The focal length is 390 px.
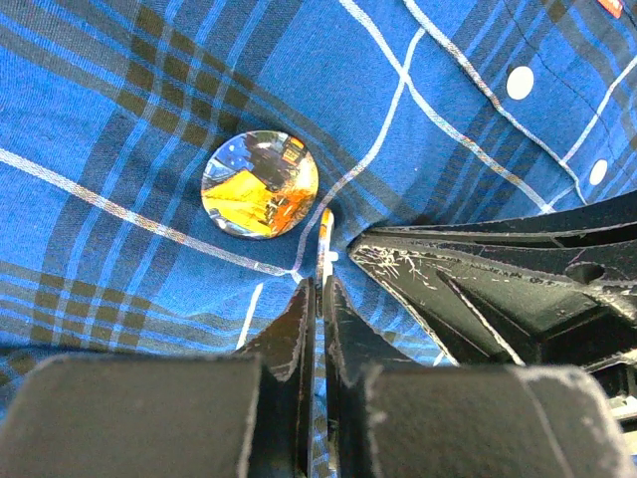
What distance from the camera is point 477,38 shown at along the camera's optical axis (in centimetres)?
14.2

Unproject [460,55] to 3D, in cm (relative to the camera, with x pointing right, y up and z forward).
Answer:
(5.0, 6.8, 14.2)

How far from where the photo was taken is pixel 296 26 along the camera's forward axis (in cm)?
11.3

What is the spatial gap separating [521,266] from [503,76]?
0.268 feet

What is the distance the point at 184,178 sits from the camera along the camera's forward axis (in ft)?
0.443

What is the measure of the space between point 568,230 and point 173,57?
13.8cm

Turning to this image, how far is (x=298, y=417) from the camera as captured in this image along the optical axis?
0.052m

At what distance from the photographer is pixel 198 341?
0.164 metres

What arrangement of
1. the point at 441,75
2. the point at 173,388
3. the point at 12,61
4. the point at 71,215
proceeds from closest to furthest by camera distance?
the point at 173,388 < the point at 12,61 < the point at 71,215 < the point at 441,75

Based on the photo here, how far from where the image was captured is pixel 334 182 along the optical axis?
149 millimetres

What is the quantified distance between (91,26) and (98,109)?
0.022 metres

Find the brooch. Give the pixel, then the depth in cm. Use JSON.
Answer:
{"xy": [260, 183], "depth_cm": 14.0}

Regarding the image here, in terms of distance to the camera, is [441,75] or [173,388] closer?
[173,388]

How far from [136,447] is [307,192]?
0.125 metres

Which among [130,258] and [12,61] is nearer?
[12,61]

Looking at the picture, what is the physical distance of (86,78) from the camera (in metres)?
0.107

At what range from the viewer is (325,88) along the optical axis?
0.126 m

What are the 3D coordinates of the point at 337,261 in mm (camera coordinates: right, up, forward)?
(6, -9, 167)
